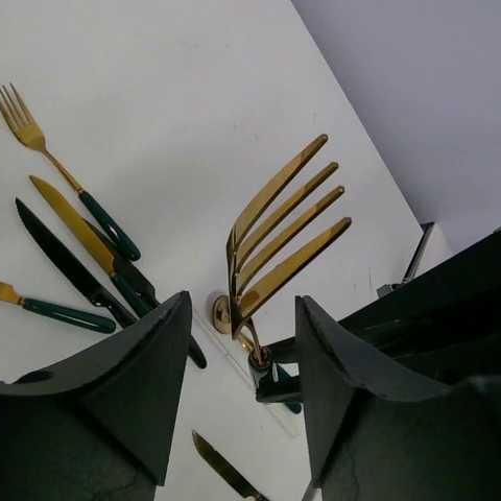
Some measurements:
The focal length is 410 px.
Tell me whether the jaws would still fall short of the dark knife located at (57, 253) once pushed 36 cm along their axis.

No.

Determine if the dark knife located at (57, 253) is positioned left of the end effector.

Yes.

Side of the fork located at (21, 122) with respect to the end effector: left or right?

Left for the fork located at (21, 122).

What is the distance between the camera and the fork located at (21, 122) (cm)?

I'd estimate 36.9 cm.

